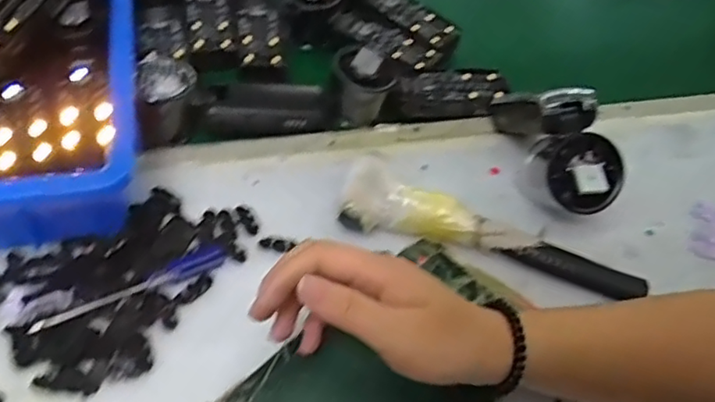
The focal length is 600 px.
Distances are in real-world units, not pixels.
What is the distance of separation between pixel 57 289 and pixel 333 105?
0.260m

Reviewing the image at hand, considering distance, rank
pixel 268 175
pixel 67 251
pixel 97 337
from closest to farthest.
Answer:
pixel 97 337 → pixel 67 251 → pixel 268 175

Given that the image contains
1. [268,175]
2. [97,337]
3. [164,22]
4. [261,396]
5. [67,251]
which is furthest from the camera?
[164,22]

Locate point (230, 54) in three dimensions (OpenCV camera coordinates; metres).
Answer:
(-0.119, -0.137, 0.562)

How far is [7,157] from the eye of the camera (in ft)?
1.431

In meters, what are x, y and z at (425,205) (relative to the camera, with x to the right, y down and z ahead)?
(0.049, 0.003, 0.434)

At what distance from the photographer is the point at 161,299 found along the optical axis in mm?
400

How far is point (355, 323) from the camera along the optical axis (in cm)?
28.3

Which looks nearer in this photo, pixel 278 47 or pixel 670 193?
pixel 670 193

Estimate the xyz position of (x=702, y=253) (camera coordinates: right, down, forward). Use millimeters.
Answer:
(263, 40, 457)

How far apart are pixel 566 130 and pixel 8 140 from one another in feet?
1.350

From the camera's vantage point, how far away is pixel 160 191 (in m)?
0.462

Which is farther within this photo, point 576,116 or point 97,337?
point 576,116

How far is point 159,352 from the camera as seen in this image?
37.7 centimetres

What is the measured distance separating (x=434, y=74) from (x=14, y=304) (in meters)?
0.375

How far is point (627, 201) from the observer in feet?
1.557

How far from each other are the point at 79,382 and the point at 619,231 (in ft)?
1.285

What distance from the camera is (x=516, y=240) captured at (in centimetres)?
42.4

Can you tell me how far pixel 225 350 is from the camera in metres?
0.383

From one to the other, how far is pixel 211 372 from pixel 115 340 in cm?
6.4

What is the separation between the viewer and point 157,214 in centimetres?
44.1

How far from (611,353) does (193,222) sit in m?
0.295

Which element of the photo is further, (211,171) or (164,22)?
(164,22)
